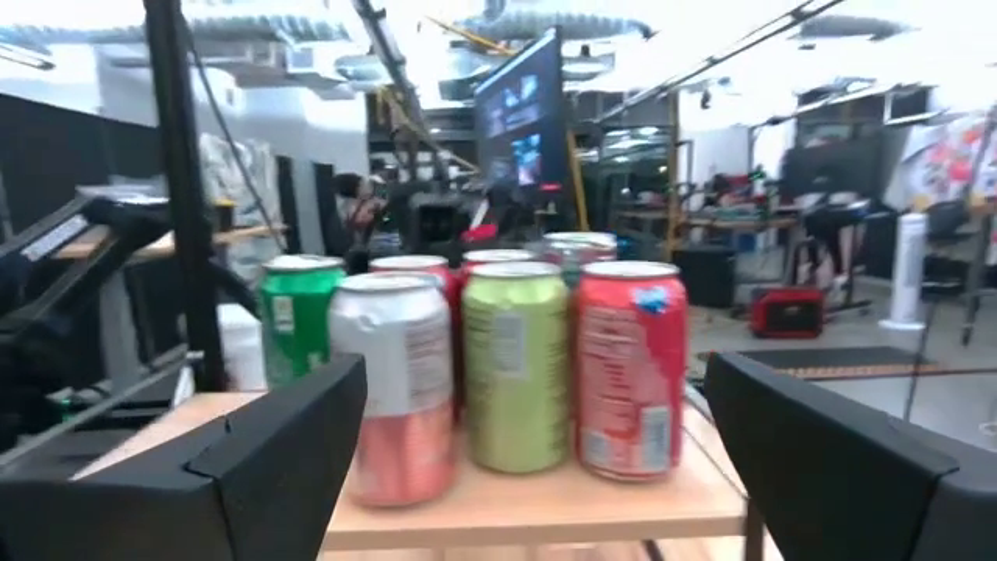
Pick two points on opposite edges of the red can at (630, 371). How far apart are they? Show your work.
True size ≈ 6.3 cm
Edge pixels: (572, 371), (684, 371)
Size in the image = 684 − 572 = 112 px
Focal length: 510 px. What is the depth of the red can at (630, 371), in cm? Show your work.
Distance = focal length × true size / size in the image = 510 × 6.3 / 112 = 28.7 cm
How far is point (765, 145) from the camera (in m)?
4.614
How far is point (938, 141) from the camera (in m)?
3.539
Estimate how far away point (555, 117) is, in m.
1.074
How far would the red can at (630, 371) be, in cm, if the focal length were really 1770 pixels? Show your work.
Distance = focal length × true size / size in the image = 1770 × 6.3 / 112 = 99.6 cm
